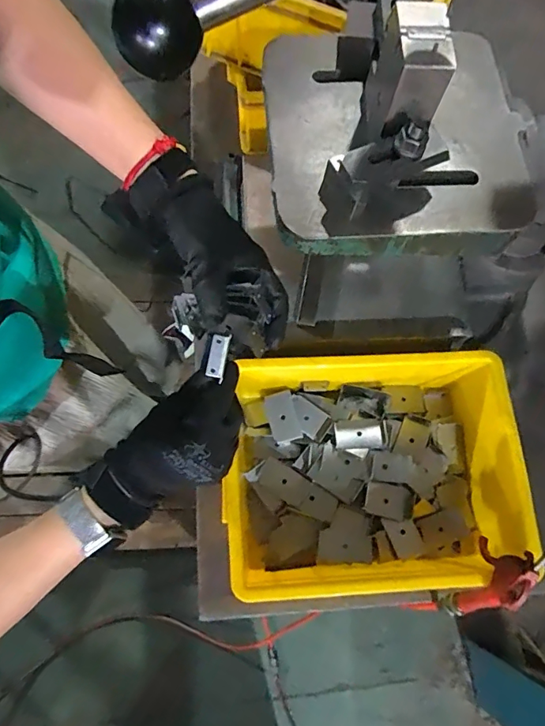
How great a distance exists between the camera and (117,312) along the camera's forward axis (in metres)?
0.78

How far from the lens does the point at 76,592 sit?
1.20m

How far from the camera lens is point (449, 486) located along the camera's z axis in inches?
24.38

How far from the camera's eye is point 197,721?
1.15m

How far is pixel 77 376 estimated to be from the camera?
58.3 cm

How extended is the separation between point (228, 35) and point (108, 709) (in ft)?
4.81

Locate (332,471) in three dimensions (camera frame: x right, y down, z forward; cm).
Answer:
(7.8, 14.0, 59.9)

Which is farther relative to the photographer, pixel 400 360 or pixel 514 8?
pixel 514 8

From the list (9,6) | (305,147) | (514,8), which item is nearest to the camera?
(9,6)

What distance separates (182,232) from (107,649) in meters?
1.28

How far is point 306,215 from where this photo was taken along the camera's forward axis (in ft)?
1.40

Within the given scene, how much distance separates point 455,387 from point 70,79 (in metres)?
0.55

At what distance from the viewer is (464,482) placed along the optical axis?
2.051ft

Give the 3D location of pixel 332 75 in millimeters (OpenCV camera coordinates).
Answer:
(62, -298, 480)

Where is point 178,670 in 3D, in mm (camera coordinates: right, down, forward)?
(-246, 802, 1211)

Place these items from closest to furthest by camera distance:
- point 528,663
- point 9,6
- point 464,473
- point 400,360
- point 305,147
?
point 9,6 < point 305,147 < point 400,360 < point 464,473 < point 528,663

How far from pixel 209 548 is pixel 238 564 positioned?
0.14 meters

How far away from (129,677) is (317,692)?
0.48 m

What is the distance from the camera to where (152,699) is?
118.1 cm

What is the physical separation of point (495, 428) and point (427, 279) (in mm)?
219

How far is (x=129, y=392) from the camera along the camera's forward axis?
788 millimetres

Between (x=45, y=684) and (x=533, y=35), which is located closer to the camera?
(x=533, y=35)

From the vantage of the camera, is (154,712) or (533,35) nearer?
(533,35)
